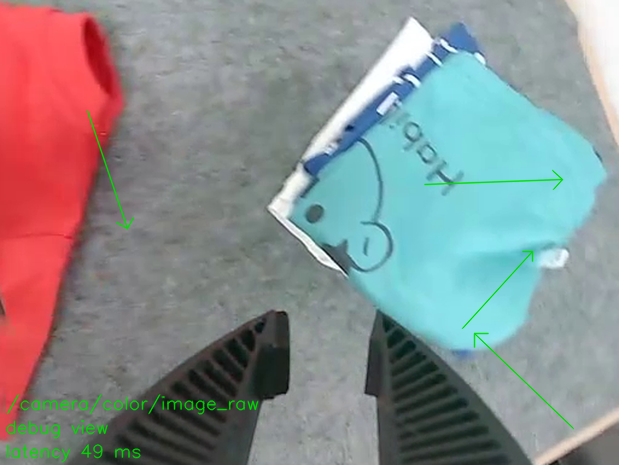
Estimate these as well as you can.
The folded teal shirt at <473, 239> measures 16.7 centimetres across.
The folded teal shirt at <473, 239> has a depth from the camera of 31.6 centimetres.
